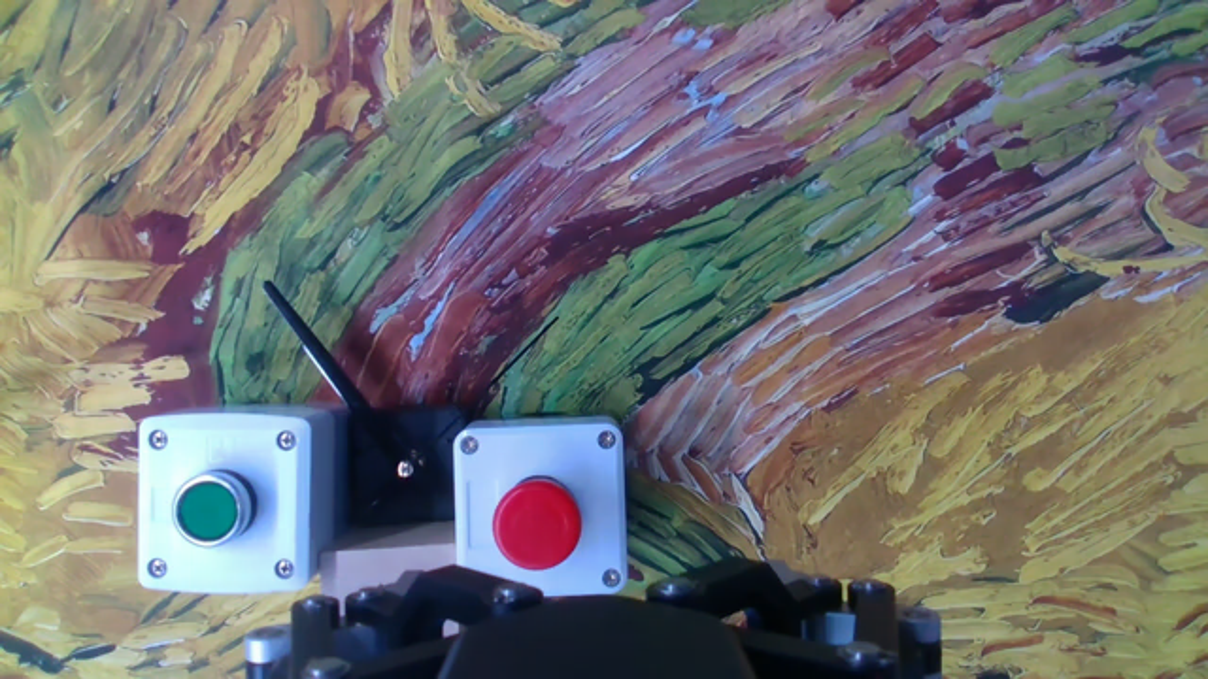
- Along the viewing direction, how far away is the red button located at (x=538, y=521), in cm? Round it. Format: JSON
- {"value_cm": 33}
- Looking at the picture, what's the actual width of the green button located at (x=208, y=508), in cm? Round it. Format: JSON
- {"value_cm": 2}
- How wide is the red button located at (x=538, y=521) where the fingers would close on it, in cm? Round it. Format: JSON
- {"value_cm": 3}
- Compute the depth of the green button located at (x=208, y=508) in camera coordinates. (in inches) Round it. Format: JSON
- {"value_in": 13}
